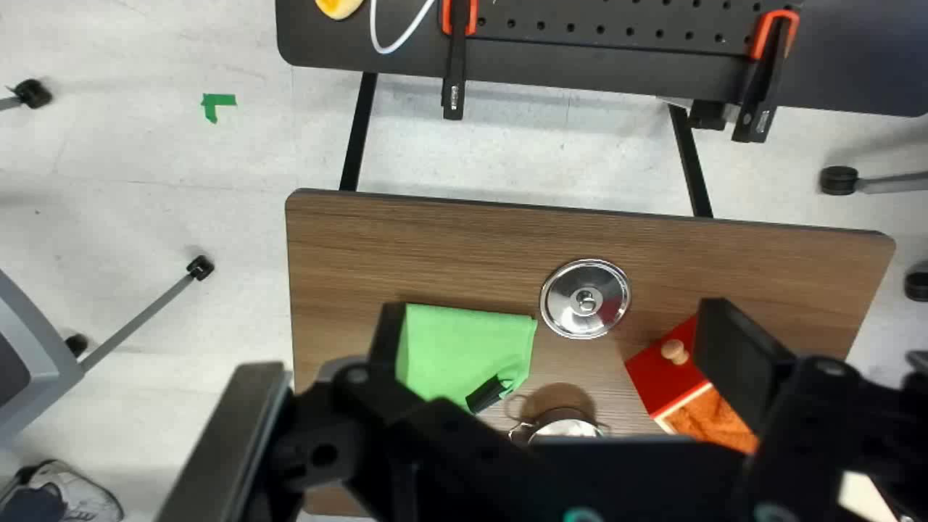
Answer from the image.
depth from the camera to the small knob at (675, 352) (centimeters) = 56.6
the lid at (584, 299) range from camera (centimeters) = 57.4
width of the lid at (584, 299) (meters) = 0.097
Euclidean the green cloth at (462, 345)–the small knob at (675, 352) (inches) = 9.0
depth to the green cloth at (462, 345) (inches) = 23.0
